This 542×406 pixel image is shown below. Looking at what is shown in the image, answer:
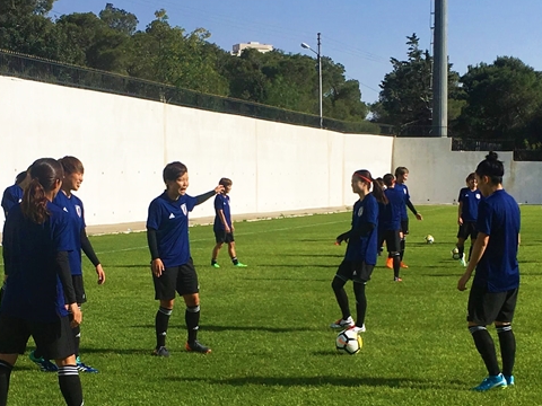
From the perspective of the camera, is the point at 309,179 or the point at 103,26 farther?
the point at 103,26

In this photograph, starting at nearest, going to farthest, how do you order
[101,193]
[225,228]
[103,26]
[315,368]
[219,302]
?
[315,368] < [219,302] < [225,228] < [101,193] < [103,26]

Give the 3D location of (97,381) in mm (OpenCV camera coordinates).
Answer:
(-1614, 1668, 7780)

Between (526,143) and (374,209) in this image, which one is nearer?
(374,209)

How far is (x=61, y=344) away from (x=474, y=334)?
137 inches

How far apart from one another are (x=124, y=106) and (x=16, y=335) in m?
29.9

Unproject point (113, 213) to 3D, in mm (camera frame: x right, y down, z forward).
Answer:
(-6428, 435, 33913)

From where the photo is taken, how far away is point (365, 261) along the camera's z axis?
991 centimetres

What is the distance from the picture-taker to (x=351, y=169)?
58.5 meters

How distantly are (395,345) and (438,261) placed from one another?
34.0 ft

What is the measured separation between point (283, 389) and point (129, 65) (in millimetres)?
60999

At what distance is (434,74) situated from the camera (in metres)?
58.9

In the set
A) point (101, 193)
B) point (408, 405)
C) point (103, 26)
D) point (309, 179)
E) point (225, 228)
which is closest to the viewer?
point (408, 405)

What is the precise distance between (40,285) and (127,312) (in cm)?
597

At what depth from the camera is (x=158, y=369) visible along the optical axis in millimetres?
8259

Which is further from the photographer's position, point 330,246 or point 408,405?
point 330,246

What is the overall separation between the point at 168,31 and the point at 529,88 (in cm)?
3393

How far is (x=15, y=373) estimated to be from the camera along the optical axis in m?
8.17

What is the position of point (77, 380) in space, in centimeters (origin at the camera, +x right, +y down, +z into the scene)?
(-139, 128, 600)

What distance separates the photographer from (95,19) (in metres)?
68.3

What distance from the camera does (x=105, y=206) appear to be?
110ft

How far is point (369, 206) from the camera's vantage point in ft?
32.3

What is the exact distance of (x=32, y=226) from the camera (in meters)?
5.94
